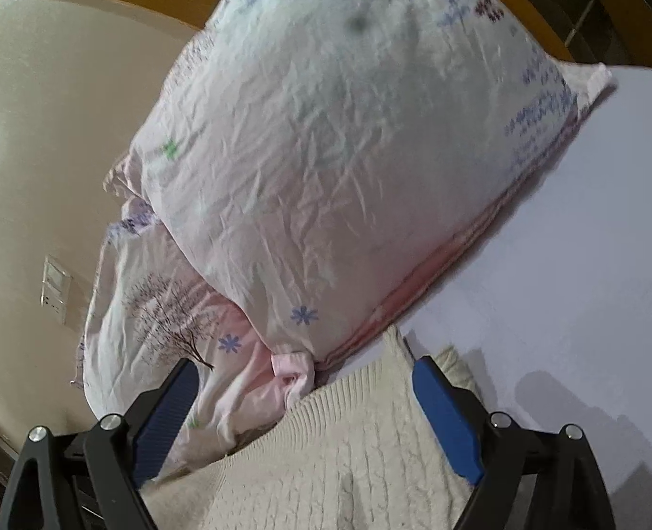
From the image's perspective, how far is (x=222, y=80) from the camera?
0.183 m

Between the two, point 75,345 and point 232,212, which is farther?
point 75,345

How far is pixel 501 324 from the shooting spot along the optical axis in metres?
0.157

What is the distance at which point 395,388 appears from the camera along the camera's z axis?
19.1cm

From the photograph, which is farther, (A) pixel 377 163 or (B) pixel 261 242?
(B) pixel 261 242

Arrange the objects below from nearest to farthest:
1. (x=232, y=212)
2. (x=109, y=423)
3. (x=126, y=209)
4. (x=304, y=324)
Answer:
(x=109, y=423) < (x=232, y=212) < (x=304, y=324) < (x=126, y=209)

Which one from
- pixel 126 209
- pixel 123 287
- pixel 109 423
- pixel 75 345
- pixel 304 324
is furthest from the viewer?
pixel 75 345

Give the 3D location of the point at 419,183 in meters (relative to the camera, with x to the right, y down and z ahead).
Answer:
(0.065, -0.057, 0.192)

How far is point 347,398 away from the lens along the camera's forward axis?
0.735 feet

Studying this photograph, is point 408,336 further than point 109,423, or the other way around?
point 408,336

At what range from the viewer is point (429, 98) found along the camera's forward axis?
0.530ft

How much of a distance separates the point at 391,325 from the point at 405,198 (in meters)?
0.114

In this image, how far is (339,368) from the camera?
0.277 meters

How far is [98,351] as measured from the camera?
1.062 ft

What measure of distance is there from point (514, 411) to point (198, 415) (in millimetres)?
338

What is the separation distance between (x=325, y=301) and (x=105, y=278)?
0.298 meters

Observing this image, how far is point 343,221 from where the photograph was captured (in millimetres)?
206

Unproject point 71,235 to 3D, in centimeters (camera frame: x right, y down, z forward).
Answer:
(-46.1, -6.5, 38.4)

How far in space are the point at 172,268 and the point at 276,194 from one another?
0.188 metres

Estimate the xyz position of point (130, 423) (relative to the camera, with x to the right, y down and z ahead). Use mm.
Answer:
(-57, 46, 62)

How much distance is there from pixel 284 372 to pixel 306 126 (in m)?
0.231

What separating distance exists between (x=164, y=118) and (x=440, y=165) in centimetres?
24.8

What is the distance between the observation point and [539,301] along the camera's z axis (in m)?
0.140
